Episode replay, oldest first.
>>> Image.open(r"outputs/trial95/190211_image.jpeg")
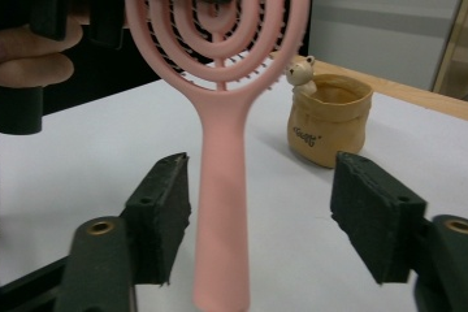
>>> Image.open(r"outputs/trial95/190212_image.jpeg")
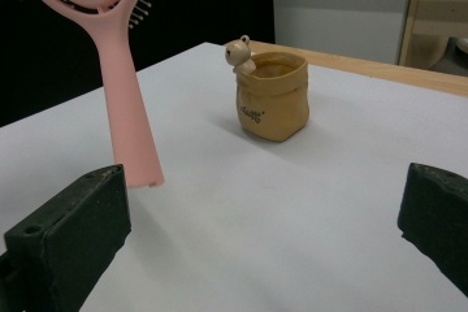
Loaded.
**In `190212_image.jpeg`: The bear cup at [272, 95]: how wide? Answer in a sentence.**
It's about 7.5 cm across.

